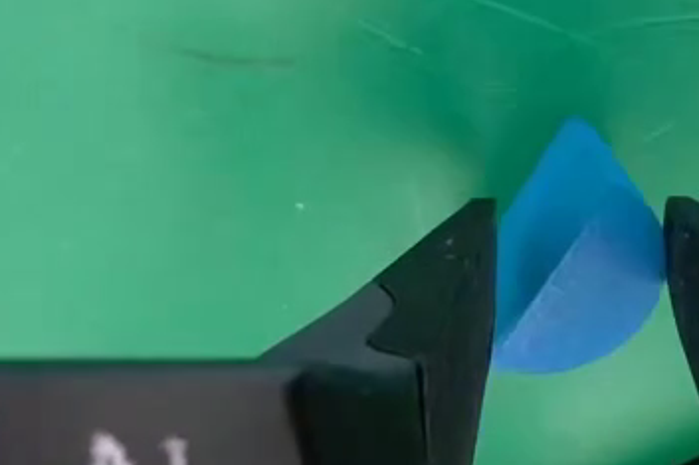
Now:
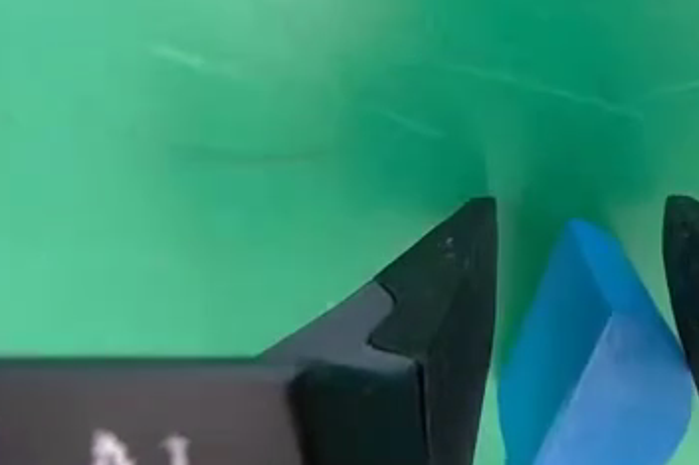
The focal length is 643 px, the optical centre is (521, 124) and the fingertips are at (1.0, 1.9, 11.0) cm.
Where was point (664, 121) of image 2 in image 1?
[624, 54]
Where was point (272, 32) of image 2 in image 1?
out of view
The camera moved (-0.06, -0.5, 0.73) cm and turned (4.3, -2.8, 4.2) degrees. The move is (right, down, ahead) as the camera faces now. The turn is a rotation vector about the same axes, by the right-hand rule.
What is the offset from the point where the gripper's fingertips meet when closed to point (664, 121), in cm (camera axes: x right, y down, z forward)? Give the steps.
Same point in image 1: (624, 54)
Lens distortion: small
With the camera's turn undone = (624, 54) rotated by (-4.3, 2.8, -4.2) degrees = (652, 94)
Disparity in y = 94 - 121 = -27 px
Pixels from centre = 94 - 124 = -30 px
Depth = (focal length · move down - pixels from centre · move ahead) / disparity = (643 · (-0.5) - (-30) · 0.73) / (-27) = (-321.5 - (-21.9)) / (-27) = -299.6 / (-27) = 11.1 cm
Right of the camera = (x - centre x) · depth / focal length = (664 - 521) · 11.1 / 643 = 2.5 cm
Down from the camera = (y - centre y) · depth / focal length = (121 - 124) · 11.1 / 643 = -0.1 cm
Offset = (right, down, depth) - fingertips = (2.5, -0.1, 11.1) - (1.0, 1.9, 11.0) = (1.5, -2.0, 0.1) cm
Would closing now pinch that exact spot? maybe
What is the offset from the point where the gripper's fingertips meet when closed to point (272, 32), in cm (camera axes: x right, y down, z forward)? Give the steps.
Same point in image 1: out of view, so can't triangulate
Depth ≈ 9.9 cm
Right of the camera = (x - centre x) · depth / focal length = (272 - 521) · 9.9 / 643 = -3.8 cm
Down from the camera = (y - centre y) · depth / focal length = (32 - 124) · 9.9 / 643 = -1.4 cm
Offset = (right, down, depth) - fingertips = (-3.8, -1.4, 9.9) - (1.0, 1.9, 11.0) = (-4.8, -3.3, -1.1) cm
Would closing now pinch that exact spot? no
